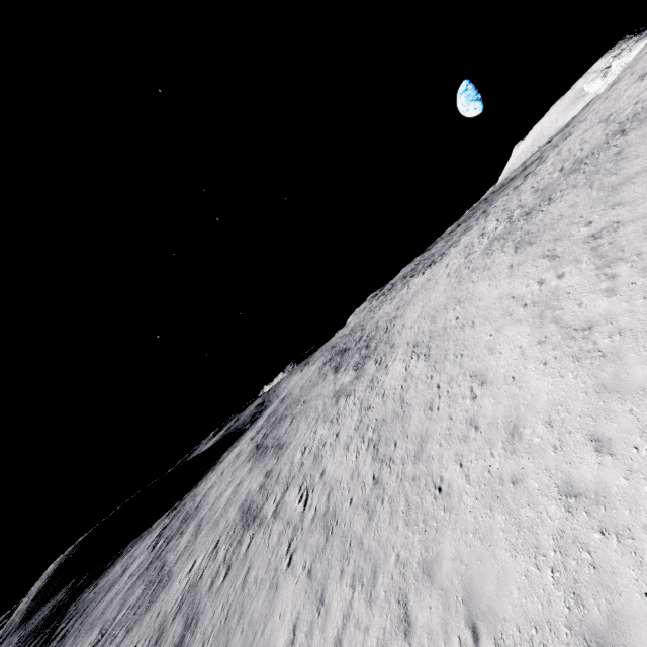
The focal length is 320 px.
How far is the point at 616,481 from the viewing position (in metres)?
5.49

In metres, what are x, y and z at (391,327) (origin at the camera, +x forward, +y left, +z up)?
(31.67, -6.68, -0.35)

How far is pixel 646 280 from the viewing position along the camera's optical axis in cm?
739

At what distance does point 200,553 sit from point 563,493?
2991cm

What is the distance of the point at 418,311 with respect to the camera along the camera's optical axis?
26531 mm

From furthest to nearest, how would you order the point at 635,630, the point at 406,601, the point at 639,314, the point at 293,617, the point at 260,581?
the point at 260,581 > the point at 293,617 > the point at 406,601 > the point at 639,314 > the point at 635,630

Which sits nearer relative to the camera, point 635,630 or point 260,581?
point 635,630

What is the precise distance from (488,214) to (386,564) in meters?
33.6

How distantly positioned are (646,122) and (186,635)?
107ft

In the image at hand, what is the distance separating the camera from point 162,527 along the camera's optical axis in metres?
51.2

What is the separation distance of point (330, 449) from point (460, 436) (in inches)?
467

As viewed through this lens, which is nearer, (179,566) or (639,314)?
(639,314)

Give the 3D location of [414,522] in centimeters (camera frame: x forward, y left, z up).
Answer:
(959, -271, -589)

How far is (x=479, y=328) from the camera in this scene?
45.4 feet

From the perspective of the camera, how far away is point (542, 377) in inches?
337

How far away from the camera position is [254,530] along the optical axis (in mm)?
21438

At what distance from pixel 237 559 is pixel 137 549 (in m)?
43.3

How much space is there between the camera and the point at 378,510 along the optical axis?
1168cm

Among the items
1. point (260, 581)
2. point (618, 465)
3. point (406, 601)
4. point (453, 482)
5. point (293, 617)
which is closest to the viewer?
point (618, 465)

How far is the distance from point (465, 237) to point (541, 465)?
34.1 meters

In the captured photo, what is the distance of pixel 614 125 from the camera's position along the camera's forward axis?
1487 centimetres

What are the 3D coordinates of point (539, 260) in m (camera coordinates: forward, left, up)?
(12.91, -8.62, 2.52)

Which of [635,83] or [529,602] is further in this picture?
[635,83]
